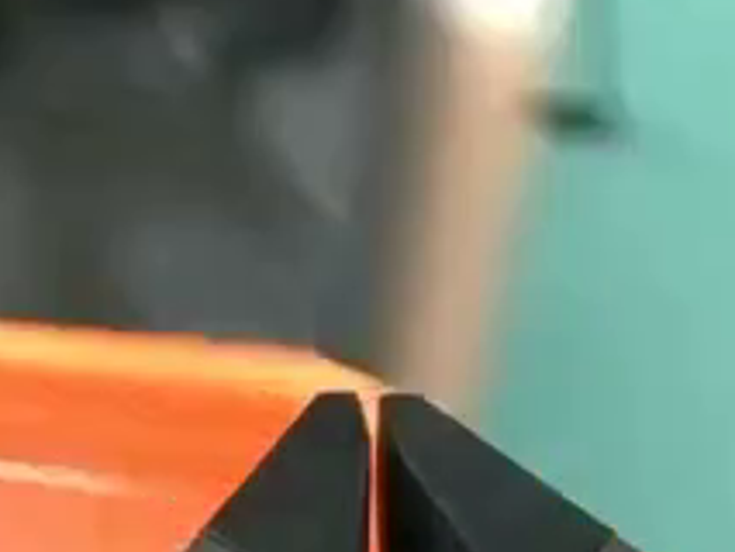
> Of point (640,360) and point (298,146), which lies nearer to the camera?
point (298,146)
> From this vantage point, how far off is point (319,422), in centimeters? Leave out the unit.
9.6
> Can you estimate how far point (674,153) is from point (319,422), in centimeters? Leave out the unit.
28.6
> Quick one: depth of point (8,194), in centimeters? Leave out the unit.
23.8
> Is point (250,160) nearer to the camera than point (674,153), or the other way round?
point (250,160)
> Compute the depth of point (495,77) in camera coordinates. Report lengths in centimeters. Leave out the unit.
21.8
